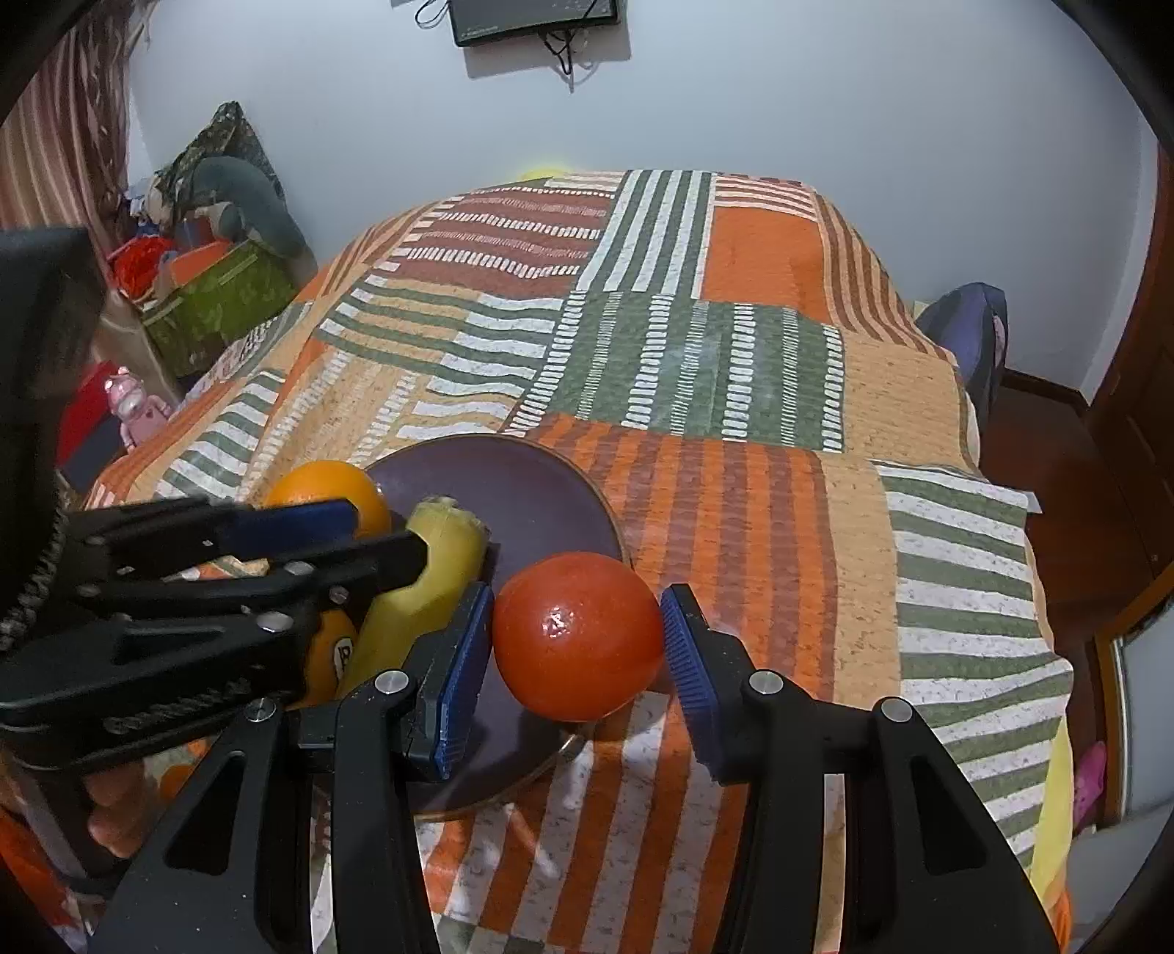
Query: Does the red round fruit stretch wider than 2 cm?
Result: Yes
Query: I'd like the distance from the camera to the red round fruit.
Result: 10.0 cm
